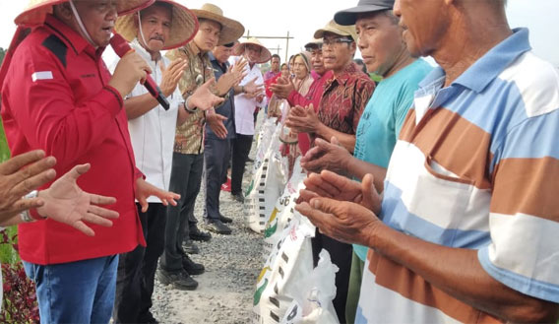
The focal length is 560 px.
I'd like to know the distance between the plastic sack at column 266, row 186 and pixel column 441, row 212.
Answer:
About 247 centimetres
Find the distance between the straw hat at column 225, row 23 and the camera.
Answer:
About 344 centimetres
Let me know how far beyond pixel column 292, row 271 the plastic sack at column 266, row 186 sits along the viewing direction.
Answer:
About 160 centimetres
87 centimetres — is pixel column 23, row 137 closer than that to the camera? (yes/no)
Answer:
No
Can you tell how far pixel column 437, row 203 is from the camera?
Answer:
About 139 centimetres
